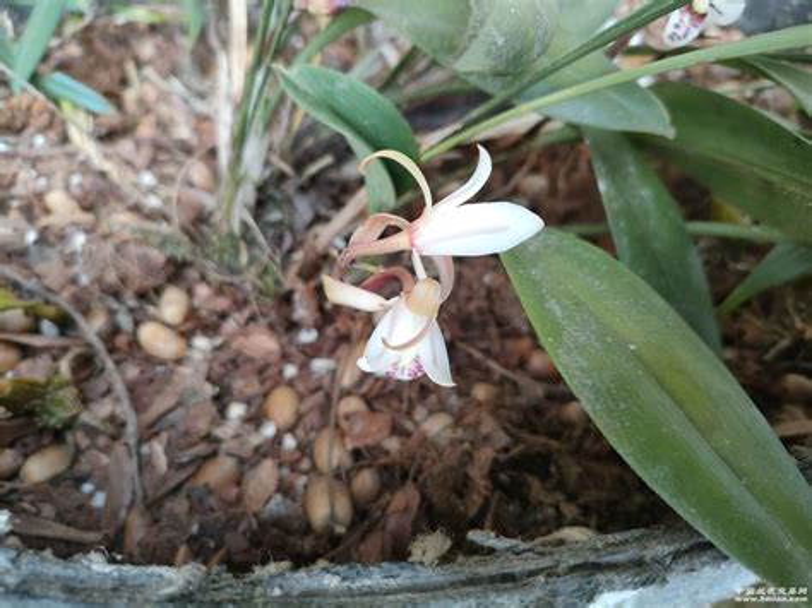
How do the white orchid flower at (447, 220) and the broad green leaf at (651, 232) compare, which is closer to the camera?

The white orchid flower.

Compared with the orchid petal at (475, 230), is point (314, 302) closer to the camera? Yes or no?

No.

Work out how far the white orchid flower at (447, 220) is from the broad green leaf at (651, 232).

79 millimeters.

